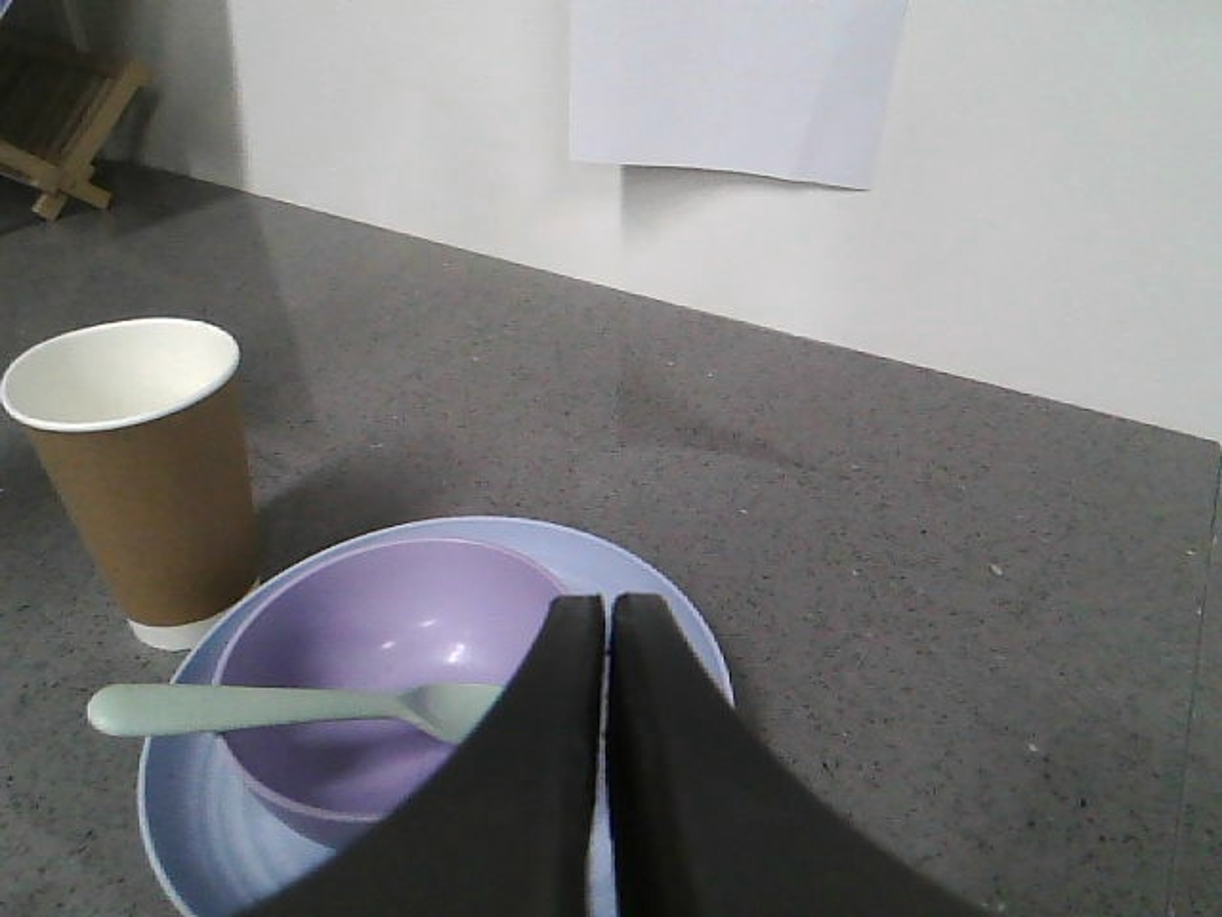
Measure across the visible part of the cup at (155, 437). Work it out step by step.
Real size: about 13.5 cm
Opposite edges: (92, 328), (245, 592)
Size in pixels = sqrt((245 - 92)^2 + (592 - 328)^2) = 305 px
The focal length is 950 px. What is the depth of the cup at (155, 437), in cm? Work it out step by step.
Depth = focal length * real size / size in pixels = 950 * 13.5 / 305 = 42.0 cm
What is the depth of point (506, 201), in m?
0.793
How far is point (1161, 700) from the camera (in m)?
0.416
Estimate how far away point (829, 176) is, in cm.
62.3
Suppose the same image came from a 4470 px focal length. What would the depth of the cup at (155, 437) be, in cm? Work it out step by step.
Depth = focal length * real size / size in pixels = 4470 * 13.5 / 305 = 197.9 cm
